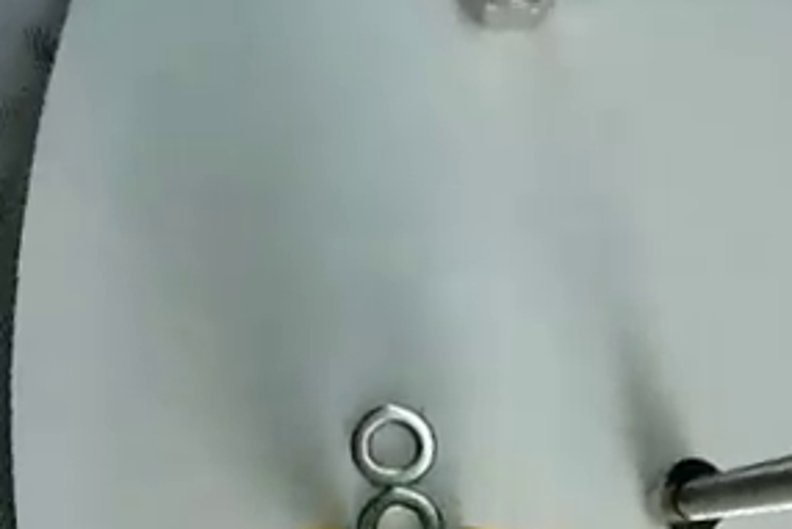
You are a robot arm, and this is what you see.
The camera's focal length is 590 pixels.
Input: I'm curious how wide the small metal washer near (389, 414) is. Roughly is fine. Say it as you would aloud.
Output: Two centimetres
Input: what depth is the small metal washer near (389, 414) at
Roughly is fine. Say it as you would aloud.
Output: Thirteen centimetres
